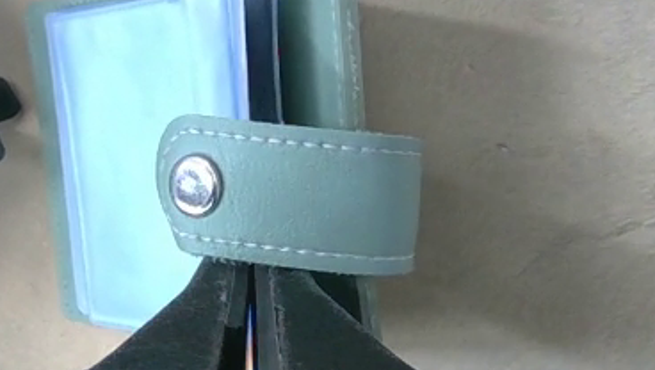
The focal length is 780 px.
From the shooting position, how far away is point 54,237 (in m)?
0.255

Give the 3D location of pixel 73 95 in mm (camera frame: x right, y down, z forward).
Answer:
(-72, -25, 212)

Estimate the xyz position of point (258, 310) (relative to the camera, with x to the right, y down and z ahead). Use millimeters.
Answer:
(-9, 17, 103)

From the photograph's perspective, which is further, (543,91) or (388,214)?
(543,91)

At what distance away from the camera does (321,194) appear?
0.119 metres

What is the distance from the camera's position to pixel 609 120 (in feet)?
0.511

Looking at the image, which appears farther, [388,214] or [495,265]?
[495,265]

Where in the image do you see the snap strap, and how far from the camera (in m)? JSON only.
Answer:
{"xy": [292, 191], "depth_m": 0.120}

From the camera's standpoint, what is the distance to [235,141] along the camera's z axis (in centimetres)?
12.4

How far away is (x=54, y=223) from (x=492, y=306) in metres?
0.135

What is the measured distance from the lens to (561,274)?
0.166m

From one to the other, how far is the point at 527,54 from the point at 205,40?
0.229 feet

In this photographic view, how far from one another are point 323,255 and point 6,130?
0.184 m

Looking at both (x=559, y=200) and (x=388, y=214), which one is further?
(x=559, y=200)

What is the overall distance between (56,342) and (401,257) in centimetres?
18.4

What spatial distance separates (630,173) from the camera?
0.155 metres

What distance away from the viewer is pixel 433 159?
0.177 metres

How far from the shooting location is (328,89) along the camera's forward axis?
0.137 meters
